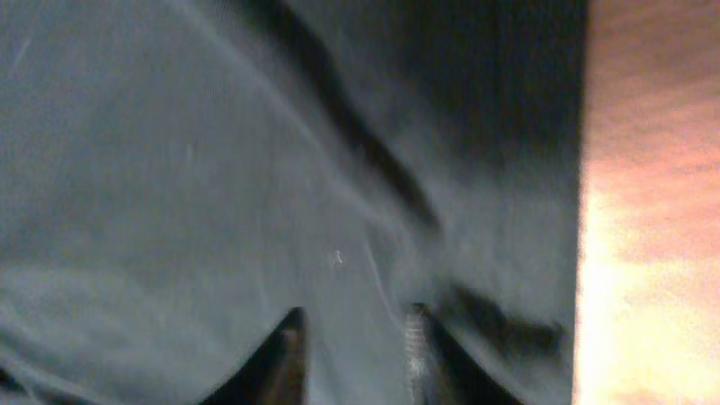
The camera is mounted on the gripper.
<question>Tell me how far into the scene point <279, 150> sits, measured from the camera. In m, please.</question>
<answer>0.132 m.</answer>
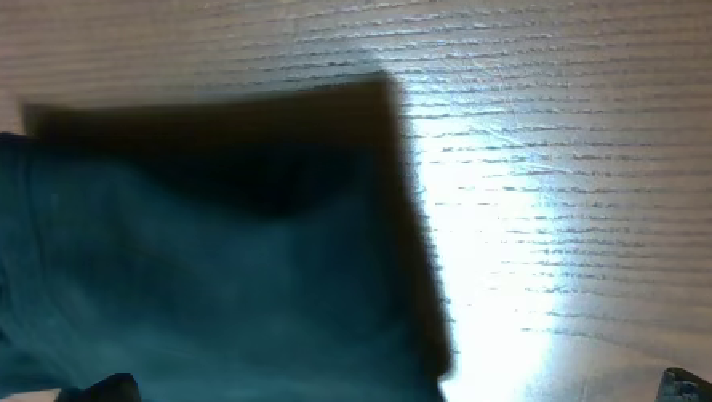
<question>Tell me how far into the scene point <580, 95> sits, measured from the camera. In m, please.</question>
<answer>0.154 m.</answer>
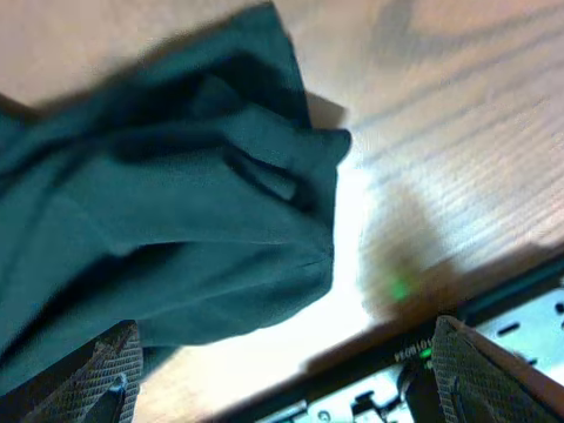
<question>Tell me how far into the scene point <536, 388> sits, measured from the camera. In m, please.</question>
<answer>0.063 m.</answer>
